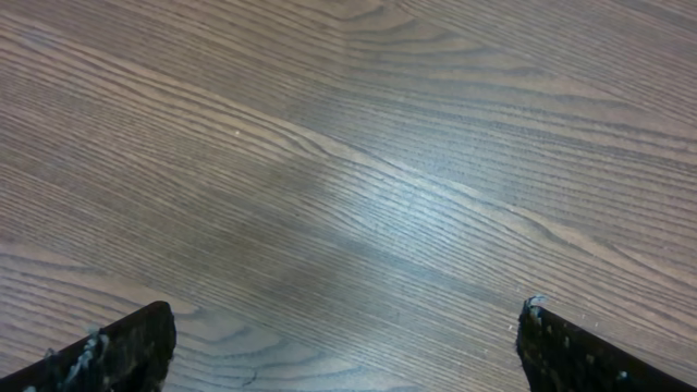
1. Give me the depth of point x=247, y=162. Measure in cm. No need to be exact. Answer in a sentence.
The estimated depth of point x=247, y=162 from the camera is 28 cm.
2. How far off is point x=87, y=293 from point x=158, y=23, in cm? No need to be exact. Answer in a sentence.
The 3D distance between point x=158, y=23 and point x=87, y=293 comes to 22 cm.
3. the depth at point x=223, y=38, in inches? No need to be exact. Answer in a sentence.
Point x=223, y=38 lies at roughly 11 in from the camera.
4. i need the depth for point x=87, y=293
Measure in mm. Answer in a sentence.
The depth of point x=87, y=293 is 270 mm.
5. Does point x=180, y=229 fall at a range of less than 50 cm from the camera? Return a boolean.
True
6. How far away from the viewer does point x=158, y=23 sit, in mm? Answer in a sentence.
Point x=158, y=23 appears at a camera distance of 285 mm.
